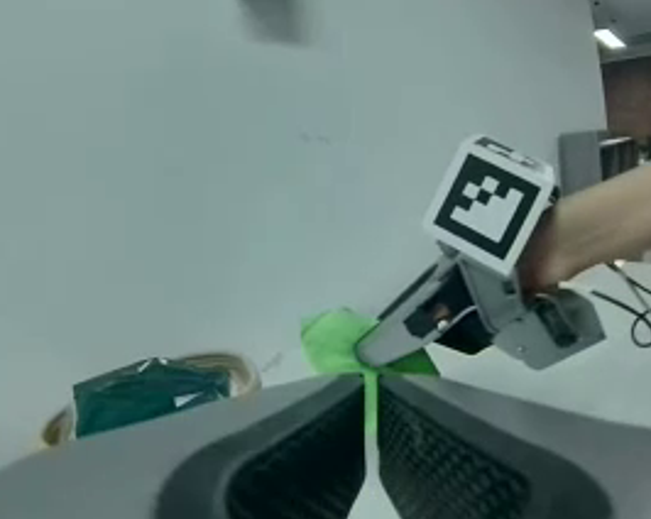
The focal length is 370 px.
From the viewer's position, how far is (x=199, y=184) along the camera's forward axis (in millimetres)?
461

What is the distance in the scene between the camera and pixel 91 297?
408 millimetres

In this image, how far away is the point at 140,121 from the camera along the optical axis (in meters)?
0.40

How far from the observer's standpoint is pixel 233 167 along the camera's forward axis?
484mm

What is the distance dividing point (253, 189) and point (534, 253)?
38.1 cm

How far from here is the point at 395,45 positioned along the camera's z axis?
2.008ft

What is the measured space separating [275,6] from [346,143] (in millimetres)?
246

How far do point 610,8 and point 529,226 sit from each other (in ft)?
16.71

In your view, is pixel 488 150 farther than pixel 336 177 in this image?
No

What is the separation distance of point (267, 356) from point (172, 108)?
1.223ft

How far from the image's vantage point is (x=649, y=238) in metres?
0.20

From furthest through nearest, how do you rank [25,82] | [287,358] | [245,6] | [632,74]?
[632,74] > [287,358] > [245,6] > [25,82]

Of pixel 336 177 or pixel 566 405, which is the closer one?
pixel 566 405

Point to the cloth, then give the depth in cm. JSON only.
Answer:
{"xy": [351, 334], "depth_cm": 31.6}

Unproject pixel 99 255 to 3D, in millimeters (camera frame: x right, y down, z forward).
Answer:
(-265, 3, 406)

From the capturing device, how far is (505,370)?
44.3cm

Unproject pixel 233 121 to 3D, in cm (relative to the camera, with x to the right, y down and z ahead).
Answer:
(-12.8, -18.4, 47.1)

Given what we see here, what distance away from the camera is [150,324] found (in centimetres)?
45.3
